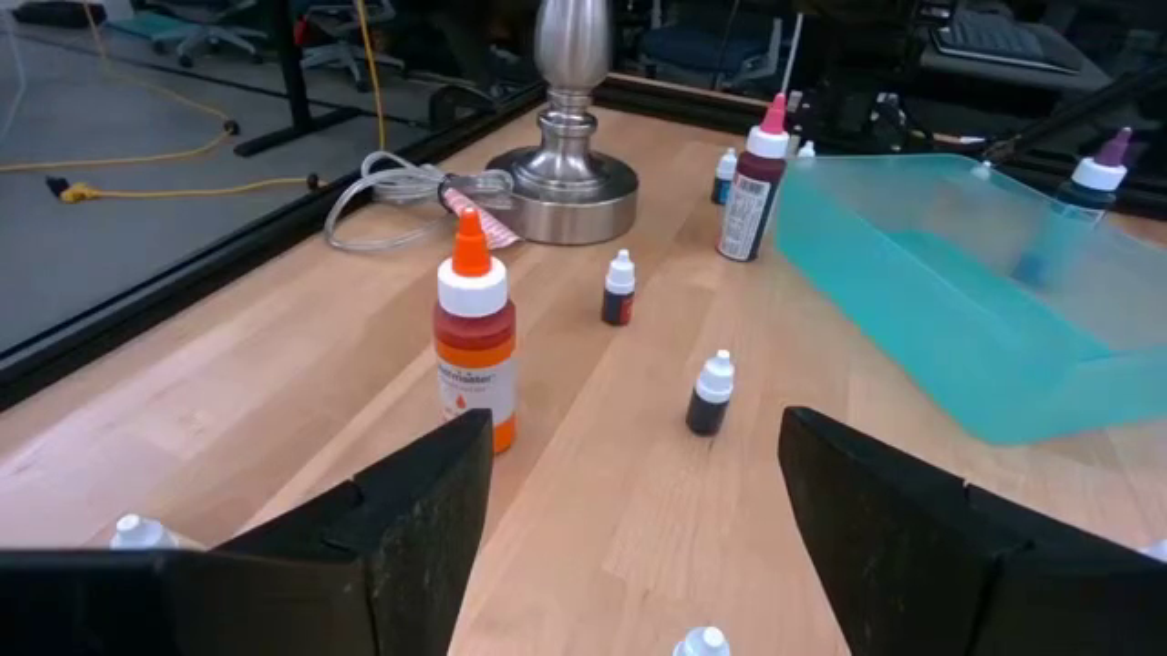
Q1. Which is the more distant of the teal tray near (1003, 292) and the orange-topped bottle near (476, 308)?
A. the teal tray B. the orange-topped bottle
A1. A

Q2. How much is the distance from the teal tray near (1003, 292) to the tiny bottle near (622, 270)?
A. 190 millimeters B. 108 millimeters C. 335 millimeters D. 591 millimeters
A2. C

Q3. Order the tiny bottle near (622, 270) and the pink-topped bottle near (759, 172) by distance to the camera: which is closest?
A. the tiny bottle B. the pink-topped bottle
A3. A

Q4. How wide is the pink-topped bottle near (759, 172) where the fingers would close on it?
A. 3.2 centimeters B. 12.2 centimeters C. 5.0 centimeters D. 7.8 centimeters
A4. A

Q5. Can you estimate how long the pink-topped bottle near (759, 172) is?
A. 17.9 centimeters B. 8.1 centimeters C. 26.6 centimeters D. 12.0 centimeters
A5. D

